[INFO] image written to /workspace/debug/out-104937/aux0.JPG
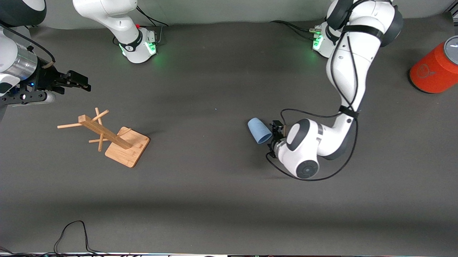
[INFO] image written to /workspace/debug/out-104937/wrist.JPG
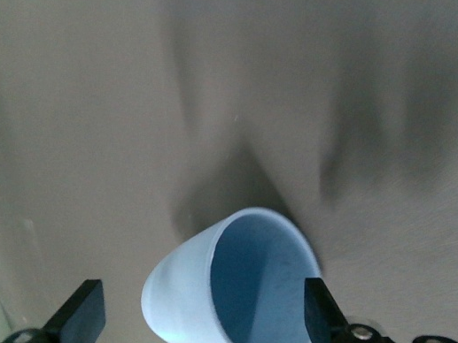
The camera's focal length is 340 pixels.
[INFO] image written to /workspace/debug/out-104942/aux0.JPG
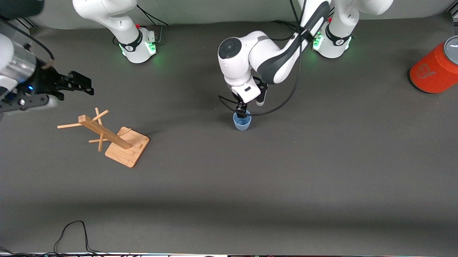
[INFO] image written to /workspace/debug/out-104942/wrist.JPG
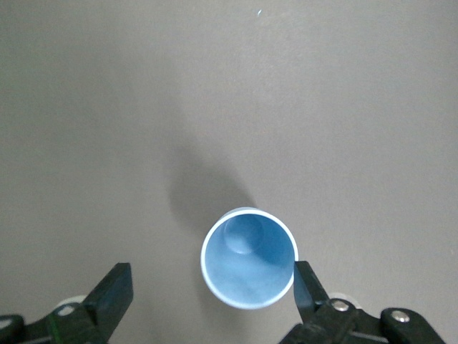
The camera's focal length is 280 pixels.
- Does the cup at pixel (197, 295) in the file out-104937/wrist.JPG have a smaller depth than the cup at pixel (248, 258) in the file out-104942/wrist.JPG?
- yes
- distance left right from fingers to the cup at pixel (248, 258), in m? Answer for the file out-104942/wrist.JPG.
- right by 0.029 metres
